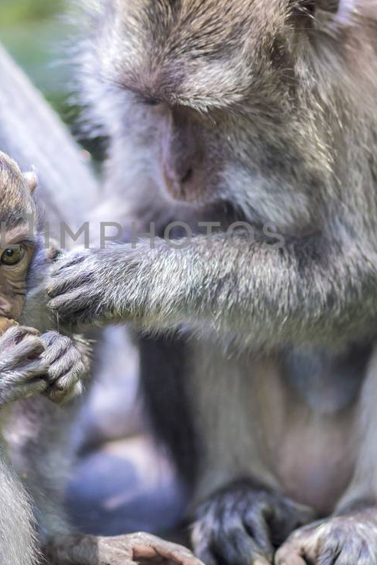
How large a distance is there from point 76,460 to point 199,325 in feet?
4.01

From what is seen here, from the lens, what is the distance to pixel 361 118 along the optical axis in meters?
4.11

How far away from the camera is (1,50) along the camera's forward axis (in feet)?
16.1

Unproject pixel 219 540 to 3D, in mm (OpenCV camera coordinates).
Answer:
(91, 757, 4218)

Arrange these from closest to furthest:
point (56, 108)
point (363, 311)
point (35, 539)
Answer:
point (35, 539) < point (363, 311) < point (56, 108)

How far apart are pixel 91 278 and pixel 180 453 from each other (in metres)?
0.95

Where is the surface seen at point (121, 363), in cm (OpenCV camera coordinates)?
(-27, 32, 560)

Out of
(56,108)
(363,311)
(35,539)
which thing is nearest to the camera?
(35,539)

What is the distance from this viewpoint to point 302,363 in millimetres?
4545

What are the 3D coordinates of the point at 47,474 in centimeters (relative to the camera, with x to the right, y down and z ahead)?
(-41, 57, 419)

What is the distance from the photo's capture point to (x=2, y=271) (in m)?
3.34

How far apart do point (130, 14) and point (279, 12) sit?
0.42m

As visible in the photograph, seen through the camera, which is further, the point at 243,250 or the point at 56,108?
the point at 56,108

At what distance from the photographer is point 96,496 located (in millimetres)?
4950

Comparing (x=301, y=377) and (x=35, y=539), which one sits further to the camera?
(x=301, y=377)

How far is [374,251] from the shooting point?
13.5 ft

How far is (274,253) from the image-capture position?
4056 mm

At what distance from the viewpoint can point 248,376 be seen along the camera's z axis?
4.47 metres

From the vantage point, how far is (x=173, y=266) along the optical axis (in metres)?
3.96

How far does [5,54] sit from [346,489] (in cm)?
189

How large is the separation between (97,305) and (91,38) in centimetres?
100

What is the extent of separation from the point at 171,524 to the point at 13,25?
19.5 ft

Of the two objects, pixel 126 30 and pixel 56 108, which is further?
pixel 56 108
